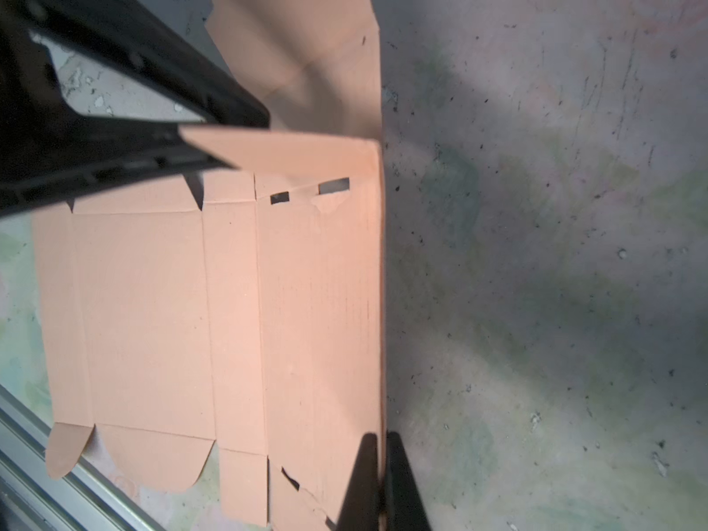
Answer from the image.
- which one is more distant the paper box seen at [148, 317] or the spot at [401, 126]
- The paper box seen at [148, 317]
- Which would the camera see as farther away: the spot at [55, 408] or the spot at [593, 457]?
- The spot at [55, 408]
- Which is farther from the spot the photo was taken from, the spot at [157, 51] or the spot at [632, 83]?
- The spot at [632, 83]
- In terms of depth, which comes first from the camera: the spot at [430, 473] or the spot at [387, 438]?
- The spot at [387, 438]
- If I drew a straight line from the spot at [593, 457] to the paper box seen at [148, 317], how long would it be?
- 274 millimeters
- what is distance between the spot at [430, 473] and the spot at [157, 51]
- 202 millimeters
